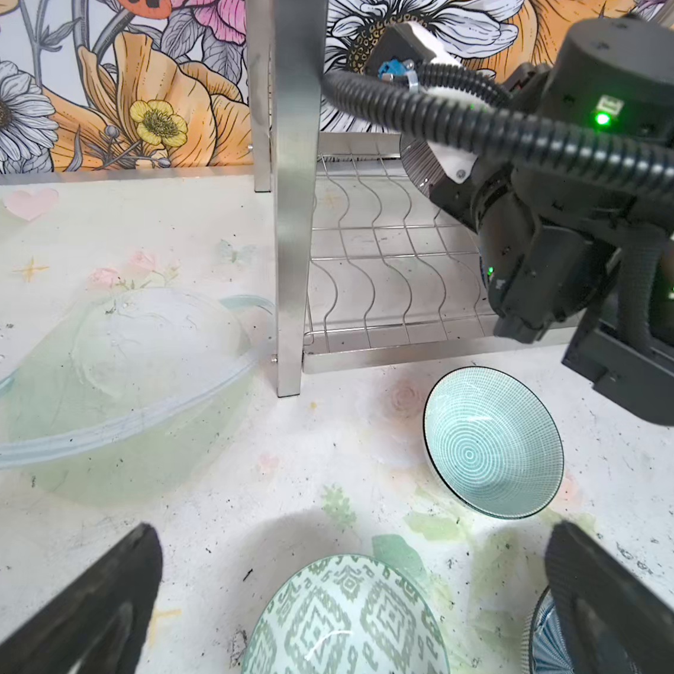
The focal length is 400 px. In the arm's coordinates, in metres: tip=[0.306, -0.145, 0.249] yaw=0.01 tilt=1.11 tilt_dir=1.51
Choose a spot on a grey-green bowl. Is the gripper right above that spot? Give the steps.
Grey-green bowl: pixel (343, 626)
Where the gripper would land: (306, 608)
Error right in the image ≈ 0.026 m
Error up in the image ≈ -0.009 m
Image right, in the arm's axes = (cos(yaw), sin(yaw)) = (cos(0.01), sin(0.01)) = (1.000, 0.010)
Image up, in the arm's axes = (-sin(yaw), cos(yaw)) = (-0.010, 1.000)
Move = error right × image right + error up × image up = 0.026 × (1.000, 0.010) + (-0.009) × (-0.010, 1.000) = (0.026, -0.009) m
Target = tip + move = (0.306, -0.145) + (0.026, -0.009) = (0.332, -0.154) m
Length of the move = √(0.026² + (-0.009)²) = 0.028 m
Lined up (within 0.02 m)? 0.028 ≥ 0.02, so no
